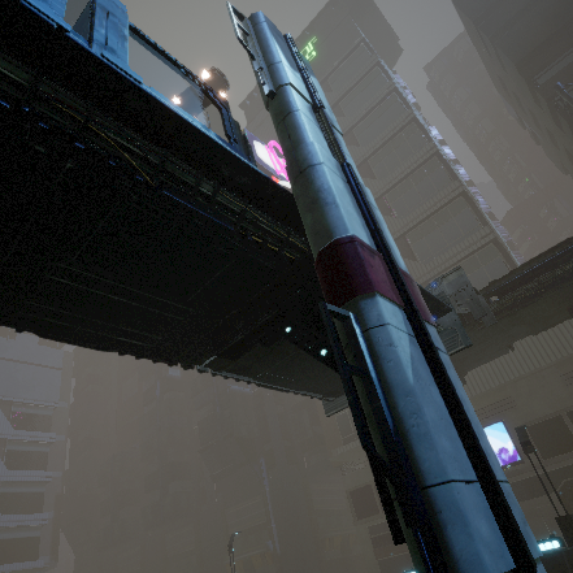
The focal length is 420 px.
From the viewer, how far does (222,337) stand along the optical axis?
8.89 metres

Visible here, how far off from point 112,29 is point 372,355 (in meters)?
6.55

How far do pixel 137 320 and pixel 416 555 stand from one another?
6.57 metres

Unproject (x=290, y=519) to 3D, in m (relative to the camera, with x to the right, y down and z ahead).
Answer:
(0.38, 22.81, 38.96)

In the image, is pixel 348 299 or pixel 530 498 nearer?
pixel 348 299

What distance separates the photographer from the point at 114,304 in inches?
314

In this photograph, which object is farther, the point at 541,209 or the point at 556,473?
the point at 541,209

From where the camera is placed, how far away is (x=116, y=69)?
5.63m

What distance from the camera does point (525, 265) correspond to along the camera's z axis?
61.0 feet

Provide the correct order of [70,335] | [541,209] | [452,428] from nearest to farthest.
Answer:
[452,428] < [70,335] < [541,209]

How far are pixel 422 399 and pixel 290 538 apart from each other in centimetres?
4052

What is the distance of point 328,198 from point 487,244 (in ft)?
109

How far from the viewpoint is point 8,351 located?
6698cm

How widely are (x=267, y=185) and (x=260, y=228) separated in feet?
2.49

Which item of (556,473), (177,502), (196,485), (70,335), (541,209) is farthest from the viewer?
(541,209)

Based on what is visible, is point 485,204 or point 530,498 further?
point 485,204

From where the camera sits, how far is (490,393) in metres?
30.9

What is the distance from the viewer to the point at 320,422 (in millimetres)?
45876

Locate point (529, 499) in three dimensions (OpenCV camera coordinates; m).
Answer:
(16.37, 14.42, 27.08)

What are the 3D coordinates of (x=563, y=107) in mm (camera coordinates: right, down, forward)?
(19904, -12749, 31202)

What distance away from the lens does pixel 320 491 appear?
43.1 meters

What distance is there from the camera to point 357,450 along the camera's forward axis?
121 feet

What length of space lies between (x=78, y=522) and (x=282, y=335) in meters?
70.1
